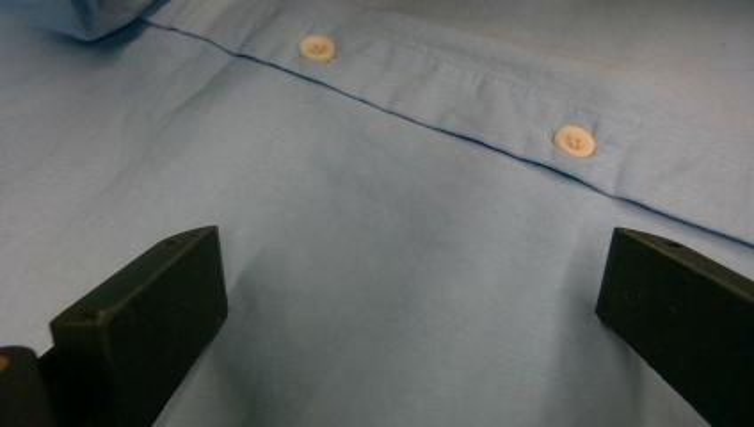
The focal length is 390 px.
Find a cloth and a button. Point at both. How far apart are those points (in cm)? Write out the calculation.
Cloth: pixel (399, 201), depth ≈ 12.0 cm
Button: pixel (571, 139), depth ≈ 14.6 cm
Offset in the image plane ≈ 7.1 cm
Depth offset = 14.6 − 12.0 = 2.6 cm
Distance = √(offset in the image plane² + depth offset²) = √(7.1² + 2.6²) = 7.6 cm
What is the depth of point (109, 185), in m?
0.124
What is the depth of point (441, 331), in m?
0.095
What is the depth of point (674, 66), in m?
0.184
